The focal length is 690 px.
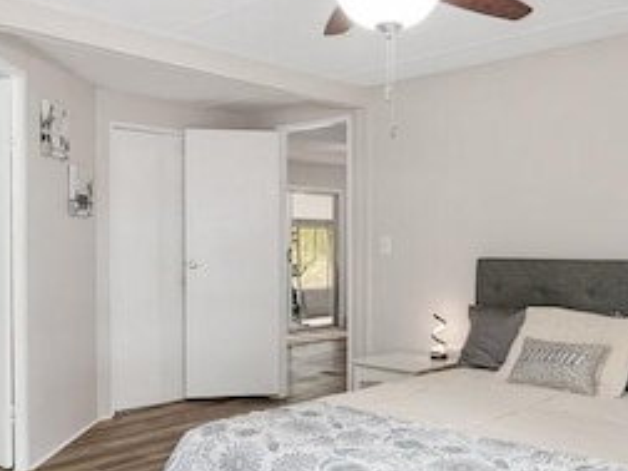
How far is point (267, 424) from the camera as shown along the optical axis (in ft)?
7.69

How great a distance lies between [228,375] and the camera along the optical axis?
5.34 meters

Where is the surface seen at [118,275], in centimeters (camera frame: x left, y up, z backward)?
(138, -29, -502)

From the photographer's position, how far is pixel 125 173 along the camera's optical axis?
5056 mm

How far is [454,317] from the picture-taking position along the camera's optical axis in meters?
4.29

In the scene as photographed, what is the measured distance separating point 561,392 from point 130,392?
129 inches

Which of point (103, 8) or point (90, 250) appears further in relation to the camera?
point (90, 250)

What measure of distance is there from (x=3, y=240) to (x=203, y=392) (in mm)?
2081

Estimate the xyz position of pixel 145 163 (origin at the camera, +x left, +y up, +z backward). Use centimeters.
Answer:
(122, 53, -517)

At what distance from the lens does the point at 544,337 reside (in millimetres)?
3164

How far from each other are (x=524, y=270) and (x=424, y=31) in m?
1.40

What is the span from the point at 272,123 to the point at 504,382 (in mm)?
3268

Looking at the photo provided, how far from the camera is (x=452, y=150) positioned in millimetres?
4311

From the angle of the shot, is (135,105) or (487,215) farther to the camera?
(135,105)

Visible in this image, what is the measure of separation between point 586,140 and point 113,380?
3.51 m

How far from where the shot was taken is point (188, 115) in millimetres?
5412

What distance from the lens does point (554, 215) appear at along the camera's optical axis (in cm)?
378

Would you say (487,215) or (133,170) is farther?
(133,170)

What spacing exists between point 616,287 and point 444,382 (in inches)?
41.8

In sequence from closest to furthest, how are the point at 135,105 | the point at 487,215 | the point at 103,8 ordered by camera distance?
the point at 103,8
the point at 487,215
the point at 135,105

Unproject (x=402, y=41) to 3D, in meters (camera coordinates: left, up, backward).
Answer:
(-0.49, 1.04, -3.73)

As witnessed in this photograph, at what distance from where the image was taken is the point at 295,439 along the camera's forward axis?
2.19 meters

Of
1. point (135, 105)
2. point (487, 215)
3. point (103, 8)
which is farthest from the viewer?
point (135, 105)
